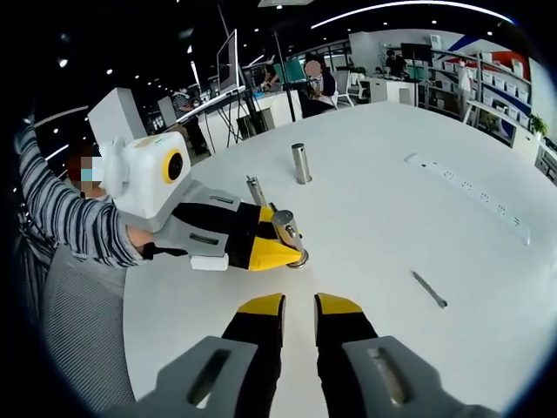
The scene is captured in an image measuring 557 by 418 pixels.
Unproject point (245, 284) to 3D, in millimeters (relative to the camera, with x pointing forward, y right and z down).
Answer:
(182, -47, 75)

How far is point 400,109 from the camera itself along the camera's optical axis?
2.007 feet

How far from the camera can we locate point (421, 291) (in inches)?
5.13

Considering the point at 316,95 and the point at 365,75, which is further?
the point at 365,75

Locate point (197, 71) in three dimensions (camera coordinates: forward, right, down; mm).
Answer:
(3200, -2349, -3610)

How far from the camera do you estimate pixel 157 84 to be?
2880 millimetres

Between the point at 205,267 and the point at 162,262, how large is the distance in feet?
0.55

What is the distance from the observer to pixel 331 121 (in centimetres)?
54.8

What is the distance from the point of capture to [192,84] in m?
3.36

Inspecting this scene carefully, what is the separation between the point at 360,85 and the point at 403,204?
375.2 centimetres

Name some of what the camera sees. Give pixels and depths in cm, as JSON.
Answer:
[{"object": "worktop", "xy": [392, 219], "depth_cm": 20.5}, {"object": "cotter pin", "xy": [428, 290], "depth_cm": 12.8}, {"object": "metal pin", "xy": [286, 223], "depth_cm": 14.5}]

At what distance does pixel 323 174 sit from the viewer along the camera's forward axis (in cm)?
30.6

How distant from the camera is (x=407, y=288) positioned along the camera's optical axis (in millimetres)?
138

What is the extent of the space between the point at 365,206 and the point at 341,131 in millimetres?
319

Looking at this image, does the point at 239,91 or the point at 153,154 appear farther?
the point at 239,91

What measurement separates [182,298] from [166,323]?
0.135 ft

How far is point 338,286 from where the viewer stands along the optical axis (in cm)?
16.1

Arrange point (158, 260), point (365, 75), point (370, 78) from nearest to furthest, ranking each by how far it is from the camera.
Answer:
1. point (158, 260)
2. point (370, 78)
3. point (365, 75)
